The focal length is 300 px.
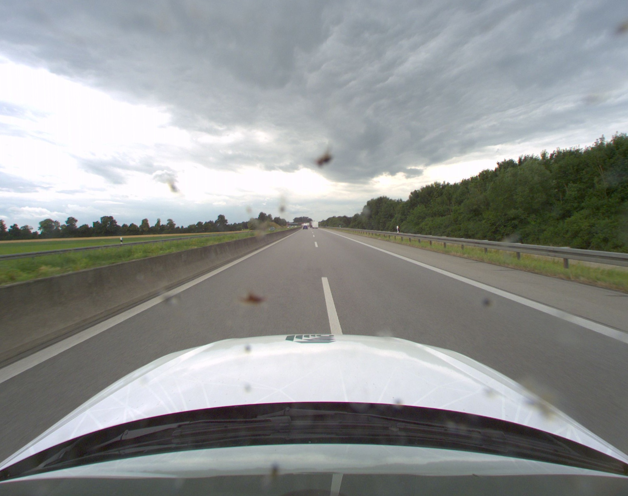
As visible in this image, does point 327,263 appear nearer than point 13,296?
No

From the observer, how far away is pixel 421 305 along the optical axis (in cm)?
555

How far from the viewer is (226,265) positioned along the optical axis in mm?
11442

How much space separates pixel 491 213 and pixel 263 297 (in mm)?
49085

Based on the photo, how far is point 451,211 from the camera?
66892 millimetres

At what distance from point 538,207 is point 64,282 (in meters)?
44.7

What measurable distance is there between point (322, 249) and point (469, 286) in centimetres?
1140

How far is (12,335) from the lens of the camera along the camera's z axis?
365cm

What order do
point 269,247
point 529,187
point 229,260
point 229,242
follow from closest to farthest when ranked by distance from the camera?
point 229,260, point 229,242, point 269,247, point 529,187

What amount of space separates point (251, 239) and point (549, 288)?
15.1 meters

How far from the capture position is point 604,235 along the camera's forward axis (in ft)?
90.6

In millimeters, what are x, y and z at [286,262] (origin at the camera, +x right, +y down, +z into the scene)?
(-1133, 566, 12124)

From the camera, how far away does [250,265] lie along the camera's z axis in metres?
11.4

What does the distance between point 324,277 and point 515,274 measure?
538 cm

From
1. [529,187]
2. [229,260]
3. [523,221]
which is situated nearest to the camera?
[229,260]

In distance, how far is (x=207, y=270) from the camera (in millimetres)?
10114

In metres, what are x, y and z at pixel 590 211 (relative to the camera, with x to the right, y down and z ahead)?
(27.44, -3.69, 29.97)

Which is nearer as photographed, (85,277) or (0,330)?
(0,330)

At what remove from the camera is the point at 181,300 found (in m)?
6.19

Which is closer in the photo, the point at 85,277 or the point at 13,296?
the point at 13,296

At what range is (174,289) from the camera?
23.8 ft

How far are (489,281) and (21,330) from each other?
9.15 m

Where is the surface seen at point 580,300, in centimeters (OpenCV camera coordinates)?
(500, 95, 581)
